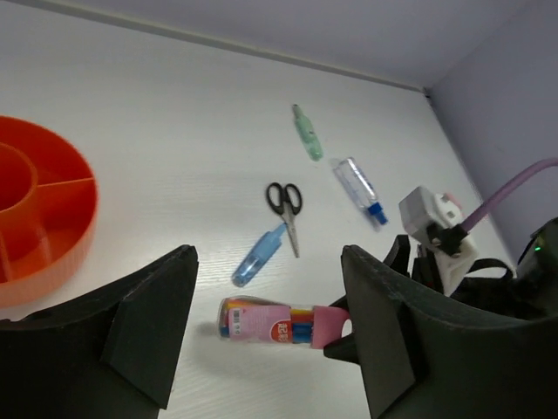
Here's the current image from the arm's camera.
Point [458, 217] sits 24.7 centimetres from the camera.
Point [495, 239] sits 75.2 centimetres from the camera.
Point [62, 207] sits 29.8 centimetres from the camera.
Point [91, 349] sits 7.0 centimetres from the camera.
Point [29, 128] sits 28.6 centimetres from the camera.
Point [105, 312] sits 7.7 centimetres from the camera.
